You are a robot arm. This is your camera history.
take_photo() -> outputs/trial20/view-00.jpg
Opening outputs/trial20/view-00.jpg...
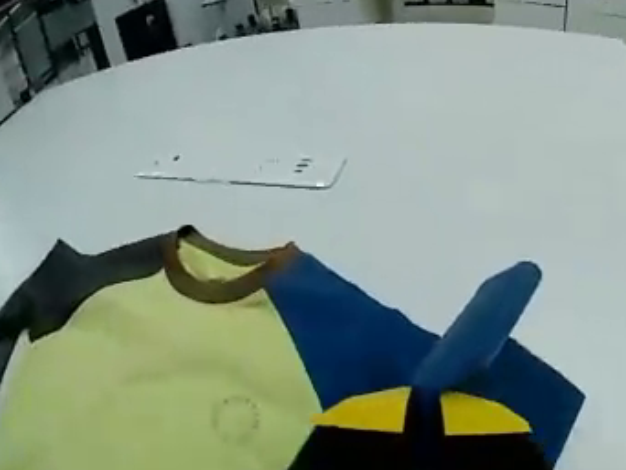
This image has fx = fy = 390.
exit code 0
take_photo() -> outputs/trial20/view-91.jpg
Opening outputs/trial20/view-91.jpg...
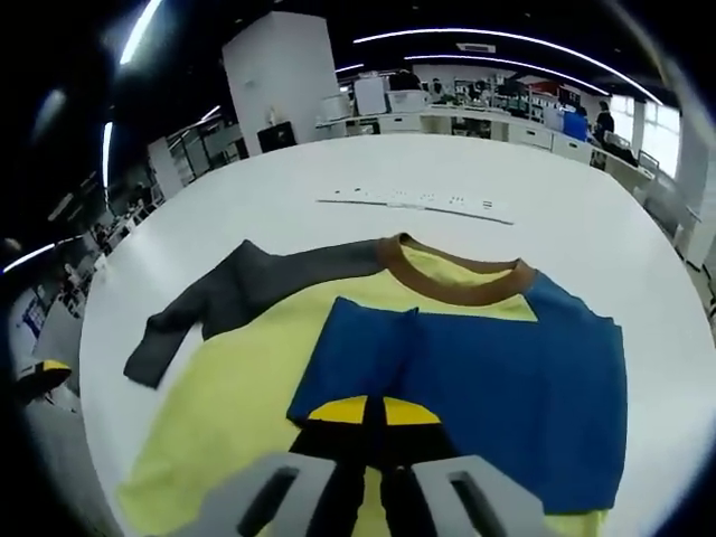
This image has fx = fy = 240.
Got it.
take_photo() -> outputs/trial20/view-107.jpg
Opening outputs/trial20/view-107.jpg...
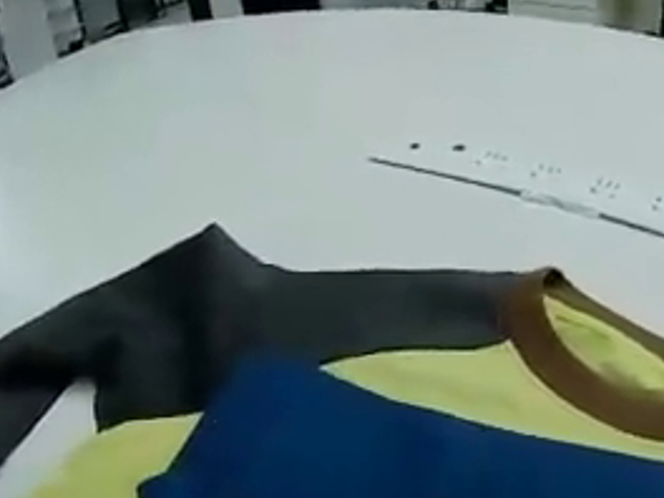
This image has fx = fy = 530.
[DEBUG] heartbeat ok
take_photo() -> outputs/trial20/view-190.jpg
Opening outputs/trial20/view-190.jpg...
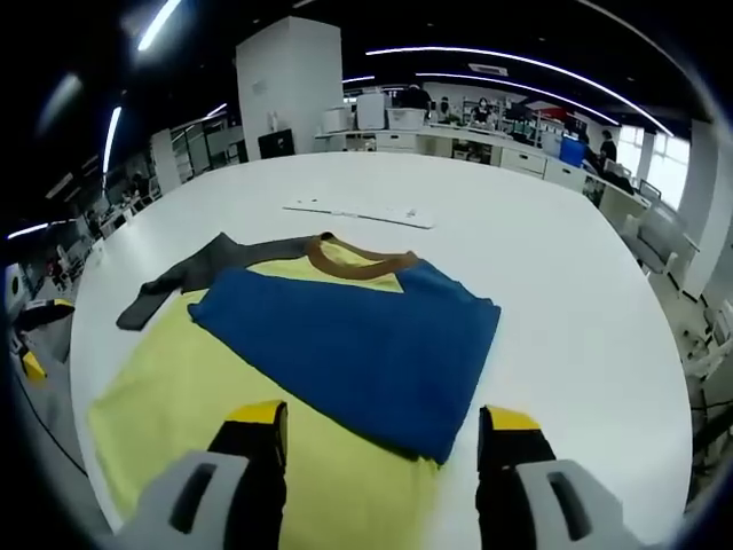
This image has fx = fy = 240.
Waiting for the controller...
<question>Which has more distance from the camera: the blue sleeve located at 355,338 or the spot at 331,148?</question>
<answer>The spot at 331,148.</answer>
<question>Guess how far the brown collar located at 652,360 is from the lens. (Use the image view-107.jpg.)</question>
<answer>Approximately 18.9 cm.</answer>
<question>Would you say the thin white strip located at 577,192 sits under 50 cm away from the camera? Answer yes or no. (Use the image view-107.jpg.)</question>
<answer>Yes.</answer>
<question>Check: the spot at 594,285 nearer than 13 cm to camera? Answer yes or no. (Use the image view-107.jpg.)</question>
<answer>No.</answer>
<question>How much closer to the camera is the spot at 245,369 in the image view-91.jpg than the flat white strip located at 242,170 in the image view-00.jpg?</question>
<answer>28.1 cm.</answer>
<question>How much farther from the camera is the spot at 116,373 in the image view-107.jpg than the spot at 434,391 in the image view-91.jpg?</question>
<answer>11.4 cm.</answer>
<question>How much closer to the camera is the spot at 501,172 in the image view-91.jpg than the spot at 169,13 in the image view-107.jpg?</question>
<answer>465.4 cm.</answer>
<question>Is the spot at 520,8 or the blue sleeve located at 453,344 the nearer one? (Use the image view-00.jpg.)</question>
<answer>The blue sleeve located at 453,344.</answer>
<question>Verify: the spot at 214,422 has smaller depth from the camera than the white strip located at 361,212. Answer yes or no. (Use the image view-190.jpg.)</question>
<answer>Yes.</answer>
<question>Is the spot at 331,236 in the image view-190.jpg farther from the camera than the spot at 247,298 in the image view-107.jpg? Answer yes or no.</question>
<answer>Yes.</answer>
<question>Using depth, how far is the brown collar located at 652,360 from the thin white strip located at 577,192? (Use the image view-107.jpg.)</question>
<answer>Approximately 15.4 cm.</answer>
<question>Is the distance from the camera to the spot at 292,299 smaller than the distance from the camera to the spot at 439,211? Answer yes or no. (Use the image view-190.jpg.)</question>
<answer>Yes.</answer>
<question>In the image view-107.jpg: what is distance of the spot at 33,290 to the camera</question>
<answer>Approximately 33.0 cm.</answer>
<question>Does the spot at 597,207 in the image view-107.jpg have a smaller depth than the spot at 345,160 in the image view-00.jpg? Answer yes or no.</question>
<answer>Yes.</answer>
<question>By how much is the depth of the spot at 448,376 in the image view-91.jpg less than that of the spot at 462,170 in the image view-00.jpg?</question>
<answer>21.9 cm.</answer>
